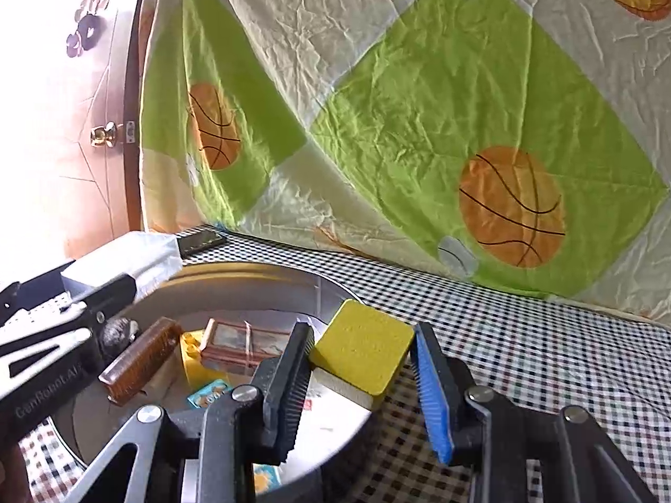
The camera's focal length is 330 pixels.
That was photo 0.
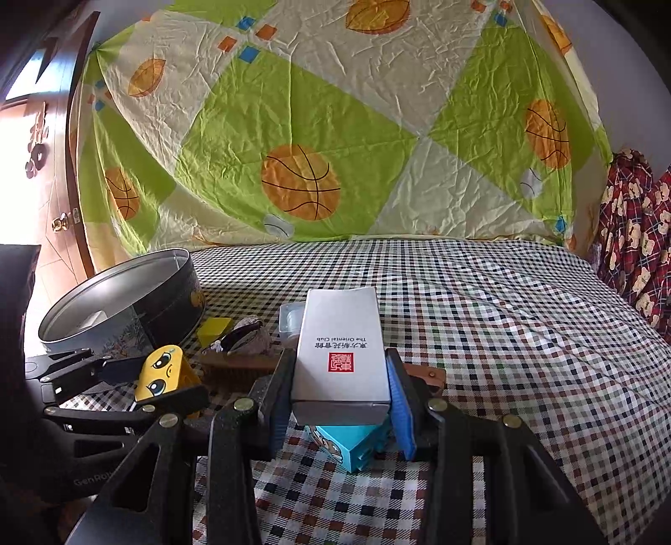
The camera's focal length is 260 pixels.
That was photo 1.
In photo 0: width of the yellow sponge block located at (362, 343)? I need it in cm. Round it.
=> 3 cm.
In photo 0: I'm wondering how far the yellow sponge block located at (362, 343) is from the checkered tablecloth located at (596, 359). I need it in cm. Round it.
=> 35 cm.
